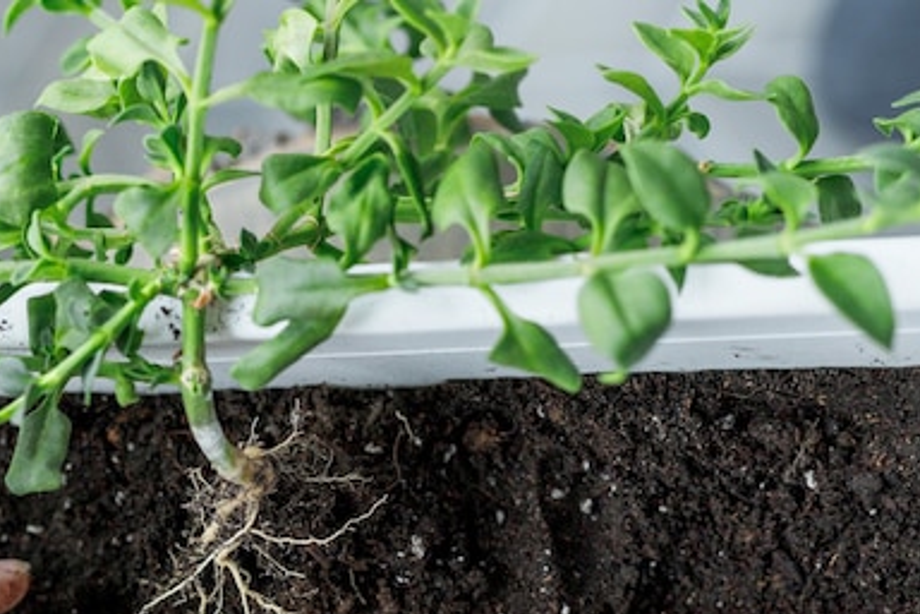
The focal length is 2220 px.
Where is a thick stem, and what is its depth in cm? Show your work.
Position in the image: (192, 272)
Opposite edges: (207, 17), (226, 478)
Size in the image = √((226 − 207)² + (478 − 17)²) = 461 px
Real size ≈ 12.2 cm
Depth = focal length × real size ÷ size in the image = 2220 × 12.2 ÷ 461 = 58.8 cm
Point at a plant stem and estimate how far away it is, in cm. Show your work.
Position in the image: (204, 401)
Opposite edges: (185, 303), (226, 478)
Size in the image = √((226 − 185)² + (478 − 303)²) = 180 px
Real size ≈ 4.9 cm
Depth = focal length × real size ÷ size in the image = 2220 × 4.9 ÷ 180 = 60.4 cm
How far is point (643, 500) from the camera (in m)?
0.694
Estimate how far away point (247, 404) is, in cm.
70.0
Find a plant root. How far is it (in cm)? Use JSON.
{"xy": [264, 574], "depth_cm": 69.8}
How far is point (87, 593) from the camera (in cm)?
72.6
